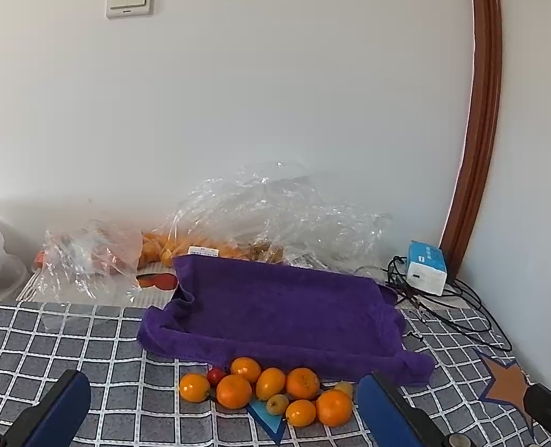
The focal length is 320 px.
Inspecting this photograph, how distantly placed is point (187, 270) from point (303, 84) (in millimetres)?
419

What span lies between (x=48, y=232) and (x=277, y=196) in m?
0.437

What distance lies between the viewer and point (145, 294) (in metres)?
0.479

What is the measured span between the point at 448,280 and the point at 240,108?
0.629 m

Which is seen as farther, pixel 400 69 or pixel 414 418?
pixel 400 69

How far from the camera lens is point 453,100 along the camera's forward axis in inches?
26.30

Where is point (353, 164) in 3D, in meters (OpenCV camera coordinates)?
(0.169, -0.131, 0.678)

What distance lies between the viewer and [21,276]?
51.6 centimetres

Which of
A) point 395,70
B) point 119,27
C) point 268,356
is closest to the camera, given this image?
point 268,356

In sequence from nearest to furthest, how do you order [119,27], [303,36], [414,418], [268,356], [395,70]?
1. [414,418]
2. [268,356]
3. [119,27]
4. [303,36]
5. [395,70]

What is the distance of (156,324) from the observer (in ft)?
1.176

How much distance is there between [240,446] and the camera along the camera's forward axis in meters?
0.261

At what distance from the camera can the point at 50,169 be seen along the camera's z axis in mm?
539

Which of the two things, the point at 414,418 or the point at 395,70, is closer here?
the point at 414,418

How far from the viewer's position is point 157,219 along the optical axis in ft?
2.061

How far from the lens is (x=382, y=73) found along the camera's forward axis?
61.9cm

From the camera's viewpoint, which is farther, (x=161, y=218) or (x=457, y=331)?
(x=161, y=218)

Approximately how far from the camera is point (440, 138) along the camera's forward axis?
0.698 m

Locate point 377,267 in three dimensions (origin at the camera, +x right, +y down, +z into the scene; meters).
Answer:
(0.219, 0.087, 0.663)

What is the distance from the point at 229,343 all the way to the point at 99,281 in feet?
0.769

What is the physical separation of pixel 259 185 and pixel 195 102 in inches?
8.04

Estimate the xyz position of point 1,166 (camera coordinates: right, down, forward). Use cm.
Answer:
(-57.3, -15.8, 50.2)

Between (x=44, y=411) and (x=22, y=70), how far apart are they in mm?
694
